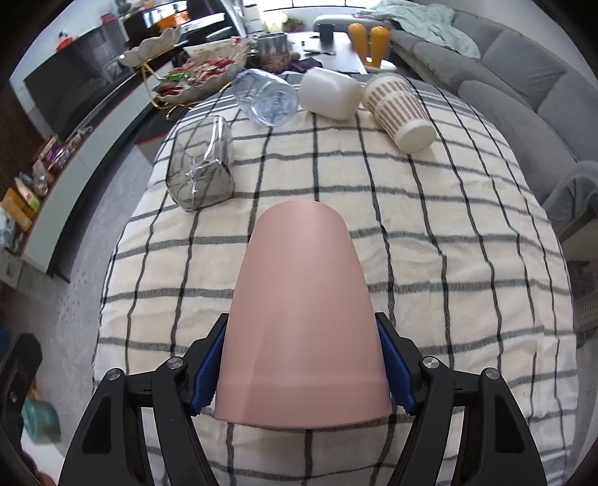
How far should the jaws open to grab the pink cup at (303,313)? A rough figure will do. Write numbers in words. Six centimetres.
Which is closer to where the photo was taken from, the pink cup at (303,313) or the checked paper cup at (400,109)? The pink cup.
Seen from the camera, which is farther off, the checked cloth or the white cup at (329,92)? The white cup.
